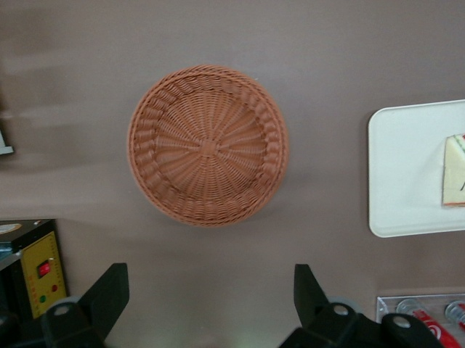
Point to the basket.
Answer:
x=166, y=117
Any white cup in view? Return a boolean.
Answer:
false
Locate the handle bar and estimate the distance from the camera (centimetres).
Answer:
no handle bar in this image
